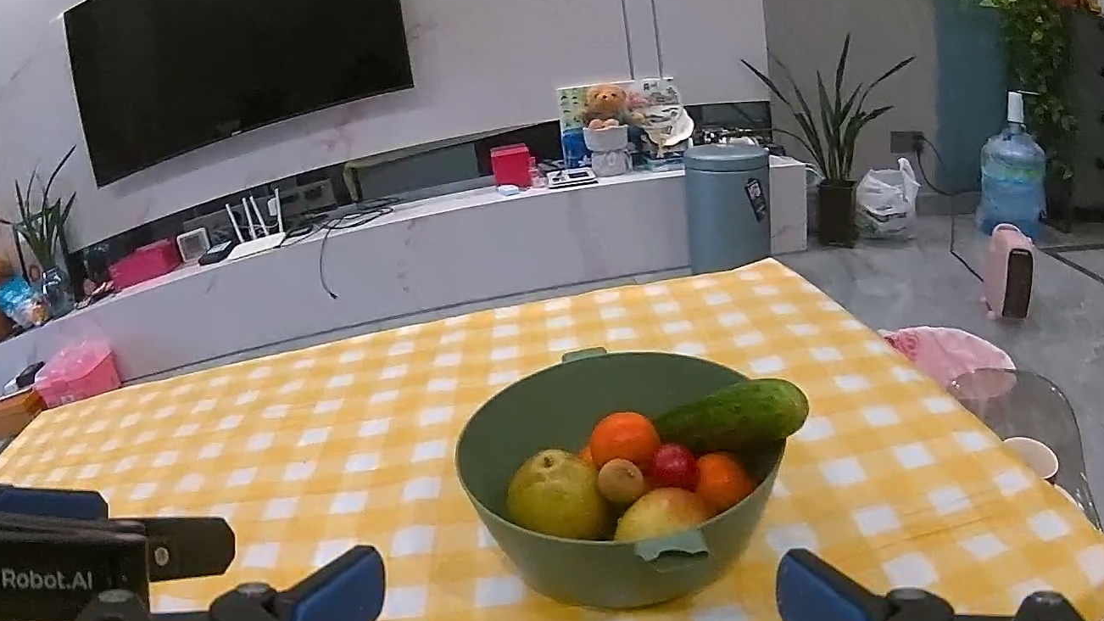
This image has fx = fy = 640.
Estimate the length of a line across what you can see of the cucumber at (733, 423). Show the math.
Actual size ~ 3.7 cm
Opposite edges: (725, 387), (739, 450)
Size in pixels = sqrt((739 - 725)**2 + (450 - 387)**2) = 65 px
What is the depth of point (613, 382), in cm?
46.0
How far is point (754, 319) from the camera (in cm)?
66.7
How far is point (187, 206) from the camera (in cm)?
190.0
